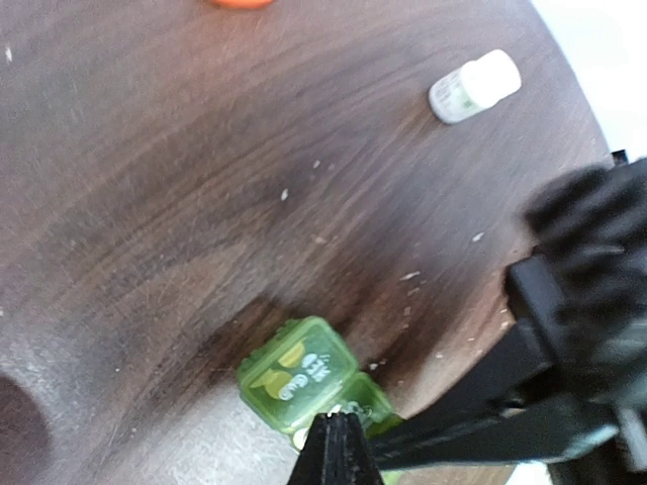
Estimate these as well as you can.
What's the distance between the surface at x=244, y=341 and the surface at x=247, y=407?
Approximately 1.1 inches.
hey which is further back, the surface at x=225, y=250 or the surface at x=347, y=197
The surface at x=347, y=197 is farther.
What distance separates the surface at x=196, y=393 from the surface at x=180, y=88?
About 5.0 inches, straight-line.
What's the distance to the surface at x=52, y=330 from the camera position?
It's 3.8 inches away.
Estimate the real-world distance between the surface at x=52, y=330 and the surface at x=347, y=197.
That's roughly 5.5 inches.
distance camera the surface at x=247, y=407
Around 5.1 inches.
What's the distance to the surface at x=196, y=393 from the camera position?
It's roughly 4.7 inches from the lens.
